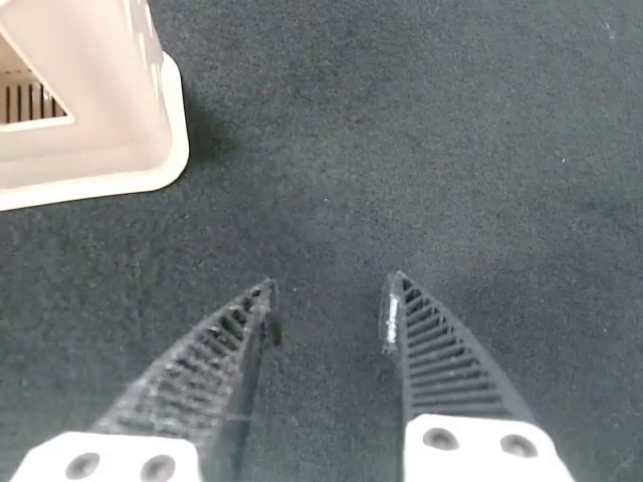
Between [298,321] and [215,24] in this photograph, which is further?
[215,24]

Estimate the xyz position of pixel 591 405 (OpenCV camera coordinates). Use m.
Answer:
(0.106, 0.066, 0.176)

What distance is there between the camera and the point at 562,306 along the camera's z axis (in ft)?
0.610

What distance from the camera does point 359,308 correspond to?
0.180 m

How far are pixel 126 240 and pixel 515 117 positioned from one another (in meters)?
0.178

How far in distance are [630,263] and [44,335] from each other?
0.772 feet

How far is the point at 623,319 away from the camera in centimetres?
18.6

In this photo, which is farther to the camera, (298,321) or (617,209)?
(617,209)

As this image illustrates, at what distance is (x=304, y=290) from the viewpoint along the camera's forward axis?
0.591 feet

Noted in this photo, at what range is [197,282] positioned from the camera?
17.8 cm

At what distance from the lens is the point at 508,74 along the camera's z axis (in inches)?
8.50

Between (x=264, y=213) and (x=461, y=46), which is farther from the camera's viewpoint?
(x=461, y=46)

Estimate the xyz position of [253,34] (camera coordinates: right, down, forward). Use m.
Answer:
(-0.029, -0.092, 0.212)

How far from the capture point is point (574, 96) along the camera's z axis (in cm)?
21.5

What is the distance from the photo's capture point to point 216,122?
198mm

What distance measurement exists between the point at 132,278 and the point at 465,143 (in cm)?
15.2

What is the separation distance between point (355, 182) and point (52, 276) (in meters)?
0.125
